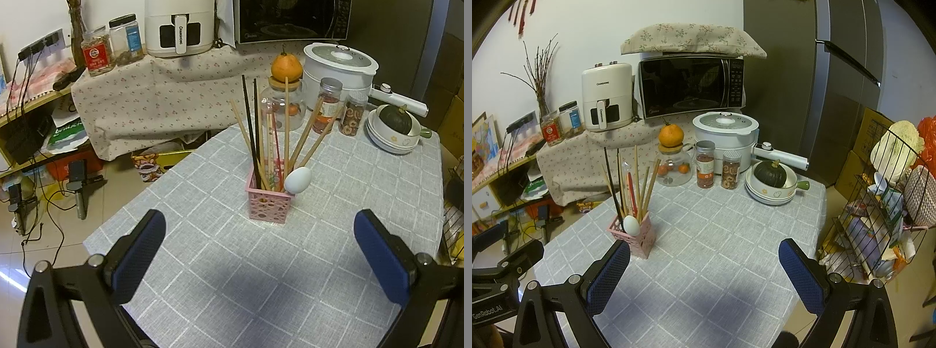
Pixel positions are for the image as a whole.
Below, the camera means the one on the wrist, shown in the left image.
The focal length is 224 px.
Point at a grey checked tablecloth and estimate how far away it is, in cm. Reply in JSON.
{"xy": [269, 283], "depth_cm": 31.5}
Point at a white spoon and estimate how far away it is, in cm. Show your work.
Location: (297, 180)
Edge pixels: (286, 192), (309, 169)
Apparent size = √((309 - 286)² + (192 - 169)²) = 33 px
Actual size ≈ 4.6 cm
Distance from the camera = focal length · actual size / apparent size = 224 · 4.6 / 33 = 31.2 cm
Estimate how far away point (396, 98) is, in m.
0.587
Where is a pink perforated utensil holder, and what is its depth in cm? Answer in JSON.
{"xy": [269, 204], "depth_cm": 36.7}
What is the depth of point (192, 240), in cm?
36.6
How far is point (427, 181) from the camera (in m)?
0.471
